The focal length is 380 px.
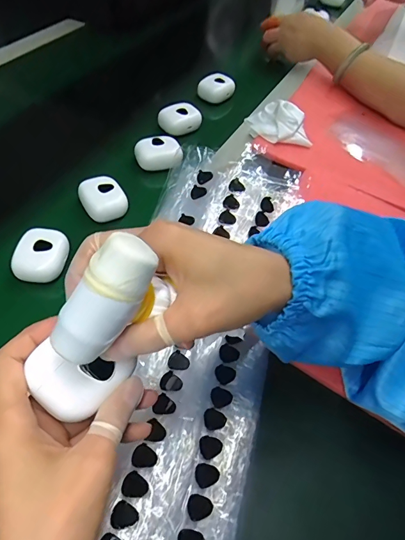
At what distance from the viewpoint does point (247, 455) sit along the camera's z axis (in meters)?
0.281

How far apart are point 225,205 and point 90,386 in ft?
0.833

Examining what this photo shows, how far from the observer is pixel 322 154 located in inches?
20.01

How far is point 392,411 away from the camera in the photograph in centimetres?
26.3

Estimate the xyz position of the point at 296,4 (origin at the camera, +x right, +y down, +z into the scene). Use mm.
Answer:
(416, -1177, 1763)

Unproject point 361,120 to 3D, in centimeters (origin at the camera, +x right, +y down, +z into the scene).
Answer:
(23.7, -22.2, 58.4)

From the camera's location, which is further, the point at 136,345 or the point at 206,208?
the point at 206,208

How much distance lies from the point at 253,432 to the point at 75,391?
160 millimetres

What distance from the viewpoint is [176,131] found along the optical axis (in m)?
0.546

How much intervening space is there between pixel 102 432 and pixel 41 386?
0.039 metres

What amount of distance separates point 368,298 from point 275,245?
0.251 ft

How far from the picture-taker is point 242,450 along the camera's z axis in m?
0.282

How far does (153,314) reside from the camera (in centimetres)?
18.8

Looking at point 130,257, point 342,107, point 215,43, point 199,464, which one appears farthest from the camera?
point 215,43

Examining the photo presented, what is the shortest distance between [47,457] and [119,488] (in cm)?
10.4

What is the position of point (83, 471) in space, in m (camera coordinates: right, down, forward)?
(-0.053, 0.091, 0.164)

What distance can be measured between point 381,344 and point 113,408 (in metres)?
0.174

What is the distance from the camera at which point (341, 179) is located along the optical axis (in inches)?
19.43

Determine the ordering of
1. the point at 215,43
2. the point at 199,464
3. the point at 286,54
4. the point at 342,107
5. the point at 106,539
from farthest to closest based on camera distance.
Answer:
the point at 215,43, the point at 286,54, the point at 342,107, the point at 199,464, the point at 106,539

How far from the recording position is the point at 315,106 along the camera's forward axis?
610 mm

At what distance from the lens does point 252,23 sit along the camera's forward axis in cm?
115.8

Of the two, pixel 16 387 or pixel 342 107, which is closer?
pixel 16 387

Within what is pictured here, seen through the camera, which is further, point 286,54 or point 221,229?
point 286,54
